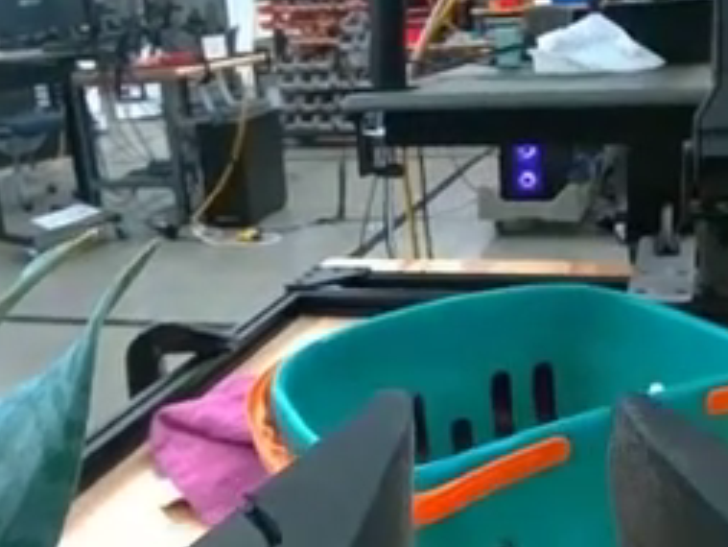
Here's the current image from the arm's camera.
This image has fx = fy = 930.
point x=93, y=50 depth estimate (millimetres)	3812
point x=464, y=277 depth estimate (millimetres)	801
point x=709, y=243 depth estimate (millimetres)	697
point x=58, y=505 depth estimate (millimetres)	188
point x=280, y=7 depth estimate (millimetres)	4557
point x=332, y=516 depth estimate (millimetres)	73
